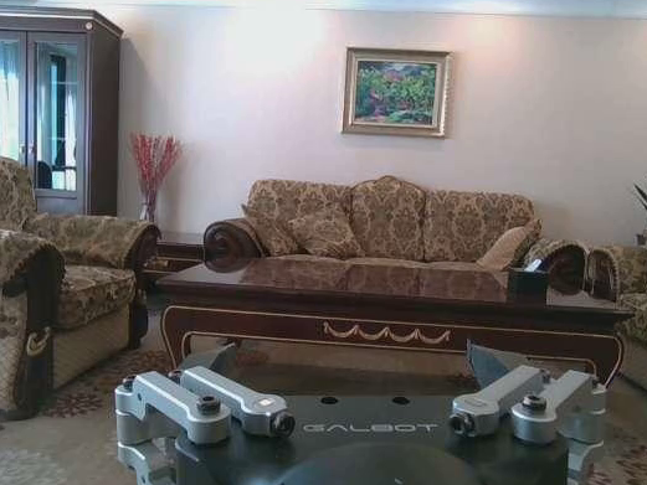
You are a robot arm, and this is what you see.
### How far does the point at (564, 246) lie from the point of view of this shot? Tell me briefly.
2.77 m from the camera.

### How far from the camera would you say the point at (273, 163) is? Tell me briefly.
About 3.81 m from the camera.

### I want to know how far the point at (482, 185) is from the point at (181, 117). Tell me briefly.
I'd say 2.40 m.

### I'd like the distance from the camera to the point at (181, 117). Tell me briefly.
Roughly 3.84 m from the viewpoint.

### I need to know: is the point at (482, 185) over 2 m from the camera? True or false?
True.

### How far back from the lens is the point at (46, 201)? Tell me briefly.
It's roughly 3.55 m from the lens.

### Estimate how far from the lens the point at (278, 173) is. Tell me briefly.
I'd estimate 3.82 m.

